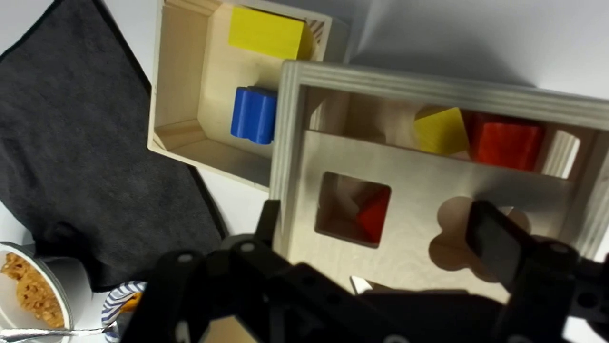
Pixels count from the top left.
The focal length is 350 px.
proximity winner the surface at (329, 46) vs the lid at pixel (409, 199): the lid at pixel (409, 199)
dist the red block at pixel (508, 143) to the yellow block at pixel (442, 130): 1.8 in
the red block at pixel (508, 143) camera depth: 7.9 in
nearest to cam (the yellow block at pixel (442, 130)|the blue block at pixel (252, 117)): the yellow block
the surface at (583, 198)/the surface at (60, 279) farther from lens: the surface at (60, 279)
far object the surface at (158, 63) vs the surface at (12, 123): the surface at (12, 123)
the surface at (181, 191) camera distance: 14.7 in
distance between the blue block at pixel (252, 117) and the surface at (60, 279): 12.2 in
